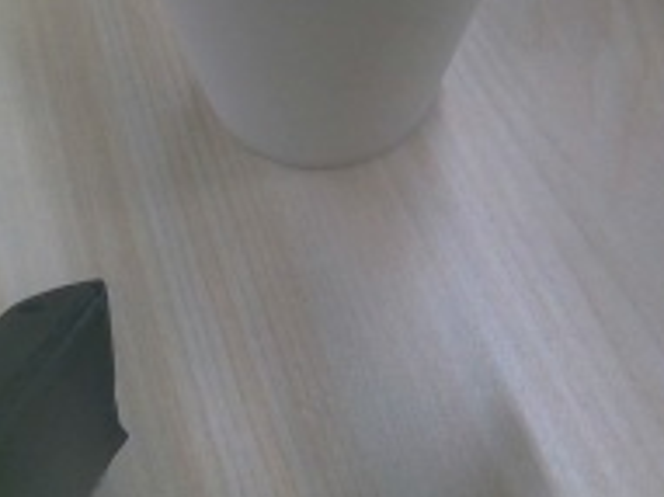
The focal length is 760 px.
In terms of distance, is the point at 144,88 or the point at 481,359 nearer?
the point at 481,359

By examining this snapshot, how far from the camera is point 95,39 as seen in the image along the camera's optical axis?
174 millimetres

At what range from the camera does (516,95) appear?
0.557 ft

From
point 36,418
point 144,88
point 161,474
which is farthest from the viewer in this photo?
point 144,88

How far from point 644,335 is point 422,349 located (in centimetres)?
4.5

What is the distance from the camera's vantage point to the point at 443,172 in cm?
16.3

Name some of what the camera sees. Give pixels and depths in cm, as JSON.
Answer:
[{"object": "cup", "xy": [325, 5], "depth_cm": 10.9}]

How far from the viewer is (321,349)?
0.150 m

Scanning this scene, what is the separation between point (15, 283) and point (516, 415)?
104 millimetres

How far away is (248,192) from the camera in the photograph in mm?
162

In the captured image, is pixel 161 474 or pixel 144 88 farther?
pixel 144 88

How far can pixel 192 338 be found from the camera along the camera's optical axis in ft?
0.495

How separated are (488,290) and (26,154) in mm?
103

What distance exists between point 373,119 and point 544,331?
0.178 feet

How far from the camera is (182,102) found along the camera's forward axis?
0.169 m

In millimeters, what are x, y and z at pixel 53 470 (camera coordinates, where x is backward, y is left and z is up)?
(-77, 29, -23)

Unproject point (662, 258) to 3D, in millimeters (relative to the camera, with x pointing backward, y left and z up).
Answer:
(-157, -69, -2)

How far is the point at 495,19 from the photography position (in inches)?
6.96
